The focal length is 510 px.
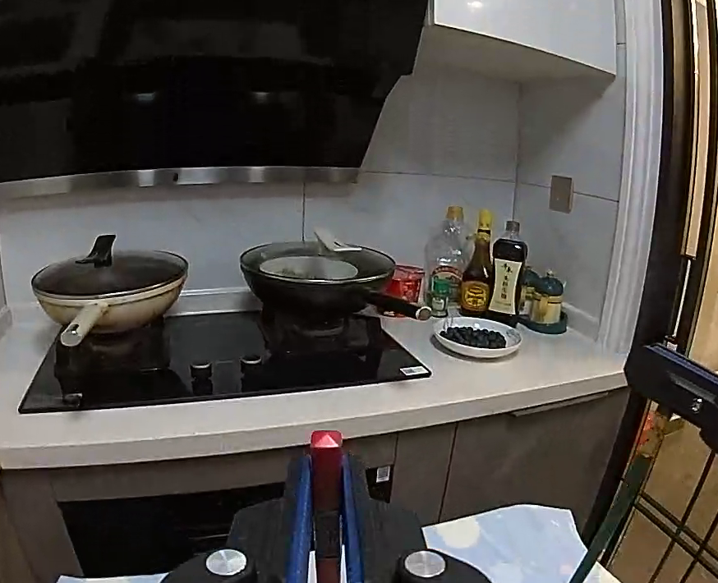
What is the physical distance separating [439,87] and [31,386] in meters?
1.250

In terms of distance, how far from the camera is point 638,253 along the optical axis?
1.067 meters

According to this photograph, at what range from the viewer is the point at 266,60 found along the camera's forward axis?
2.846ft

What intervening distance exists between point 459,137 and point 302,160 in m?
0.495

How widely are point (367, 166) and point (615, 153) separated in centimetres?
64.9

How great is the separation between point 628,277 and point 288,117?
0.874m

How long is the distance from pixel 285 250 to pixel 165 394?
1.416 feet

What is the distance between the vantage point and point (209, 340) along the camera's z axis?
41.43 inches

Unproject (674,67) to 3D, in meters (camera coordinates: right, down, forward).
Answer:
(0.729, -0.528, 0.920)

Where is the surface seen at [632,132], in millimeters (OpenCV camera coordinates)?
(648, -384, 1031)

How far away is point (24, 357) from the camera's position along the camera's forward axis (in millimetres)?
906

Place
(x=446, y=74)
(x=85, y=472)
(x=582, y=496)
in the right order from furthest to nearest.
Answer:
(x=446, y=74)
(x=582, y=496)
(x=85, y=472)

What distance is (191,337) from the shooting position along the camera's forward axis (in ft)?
3.466

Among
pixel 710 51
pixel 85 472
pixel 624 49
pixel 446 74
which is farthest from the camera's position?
pixel 446 74

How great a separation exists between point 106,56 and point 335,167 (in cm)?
62.9

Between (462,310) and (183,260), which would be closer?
(183,260)

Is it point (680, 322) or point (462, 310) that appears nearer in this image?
point (680, 322)

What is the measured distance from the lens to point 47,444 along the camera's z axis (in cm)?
63.2

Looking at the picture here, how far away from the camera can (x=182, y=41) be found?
0.781 meters

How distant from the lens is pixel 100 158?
1.008 meters

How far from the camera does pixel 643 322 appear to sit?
1085 millimetres

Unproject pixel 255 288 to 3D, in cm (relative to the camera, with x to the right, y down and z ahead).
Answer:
(-20.9, -0.7, 100.9)

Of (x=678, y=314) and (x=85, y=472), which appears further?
(x=678, y=314)
